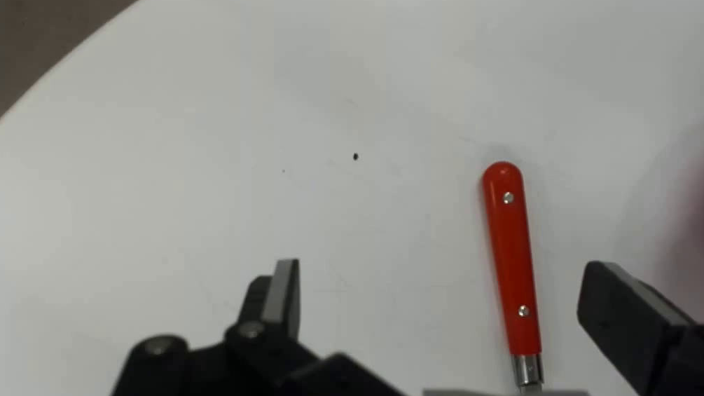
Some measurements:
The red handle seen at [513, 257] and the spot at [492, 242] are 0.012 m apart.
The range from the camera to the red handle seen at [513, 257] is 0.231 m.
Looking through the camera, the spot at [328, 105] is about 0.251 m away.
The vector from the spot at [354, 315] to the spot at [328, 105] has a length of 0.102 m.
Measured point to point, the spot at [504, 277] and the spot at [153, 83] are 0.193 m apart.
